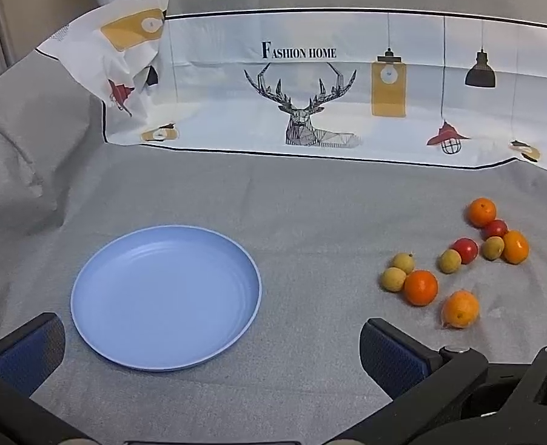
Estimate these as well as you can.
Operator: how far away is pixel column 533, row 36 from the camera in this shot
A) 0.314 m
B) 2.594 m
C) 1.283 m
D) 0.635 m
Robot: D
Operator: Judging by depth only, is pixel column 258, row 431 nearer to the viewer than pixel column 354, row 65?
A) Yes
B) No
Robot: A
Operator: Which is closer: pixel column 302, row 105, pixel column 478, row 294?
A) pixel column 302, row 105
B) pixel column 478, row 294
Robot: B
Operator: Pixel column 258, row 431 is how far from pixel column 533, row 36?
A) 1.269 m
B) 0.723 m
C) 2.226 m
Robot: B
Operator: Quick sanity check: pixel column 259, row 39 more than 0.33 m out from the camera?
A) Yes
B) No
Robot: A
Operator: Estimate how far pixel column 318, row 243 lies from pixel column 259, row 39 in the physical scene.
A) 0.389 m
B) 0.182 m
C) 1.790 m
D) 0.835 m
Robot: A
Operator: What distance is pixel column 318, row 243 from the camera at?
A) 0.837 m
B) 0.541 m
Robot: B
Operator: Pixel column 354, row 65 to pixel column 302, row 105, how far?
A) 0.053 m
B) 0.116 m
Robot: B
